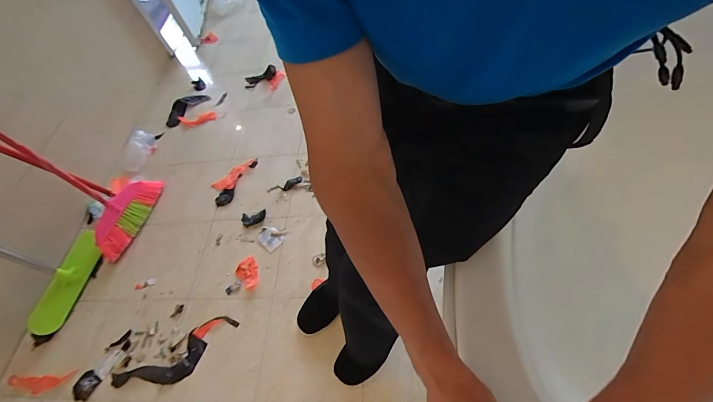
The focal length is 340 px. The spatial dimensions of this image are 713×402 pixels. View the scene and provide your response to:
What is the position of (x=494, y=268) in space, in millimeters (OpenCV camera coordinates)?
(182, 89, 453)

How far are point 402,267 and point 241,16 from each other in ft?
6.395

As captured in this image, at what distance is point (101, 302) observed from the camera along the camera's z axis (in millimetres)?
1154

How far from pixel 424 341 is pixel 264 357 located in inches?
32.13

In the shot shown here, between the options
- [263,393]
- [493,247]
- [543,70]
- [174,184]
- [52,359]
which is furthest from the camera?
[174,184]

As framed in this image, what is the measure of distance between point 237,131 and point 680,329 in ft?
5.033

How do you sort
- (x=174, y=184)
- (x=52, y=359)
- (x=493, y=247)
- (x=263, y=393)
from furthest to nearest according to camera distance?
(x=174, y=184), (x=52, y=359), (x=263, y=393), (x=493, y=247)

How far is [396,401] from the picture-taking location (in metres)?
0.876

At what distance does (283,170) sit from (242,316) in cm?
55.2

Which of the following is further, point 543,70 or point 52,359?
point 52,359

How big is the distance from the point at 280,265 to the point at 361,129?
3.111 ft

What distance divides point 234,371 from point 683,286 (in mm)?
1035

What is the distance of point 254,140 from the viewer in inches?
58.35

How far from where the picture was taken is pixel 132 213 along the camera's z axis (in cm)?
130.8

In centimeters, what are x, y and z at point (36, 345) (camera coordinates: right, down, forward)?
(-100.5, 45.4, 107.8)

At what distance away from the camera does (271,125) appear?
4.918 feet

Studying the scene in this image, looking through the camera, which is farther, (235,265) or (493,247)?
(235,265)

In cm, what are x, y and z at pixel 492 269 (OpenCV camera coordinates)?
(17.9, 9.0, 45.2)

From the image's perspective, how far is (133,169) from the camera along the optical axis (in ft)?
4.790

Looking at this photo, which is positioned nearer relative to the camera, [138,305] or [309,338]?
[309,338]

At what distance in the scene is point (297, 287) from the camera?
3.561 feet

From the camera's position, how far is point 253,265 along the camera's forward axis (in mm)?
1160

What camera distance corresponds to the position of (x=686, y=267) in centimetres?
25.4
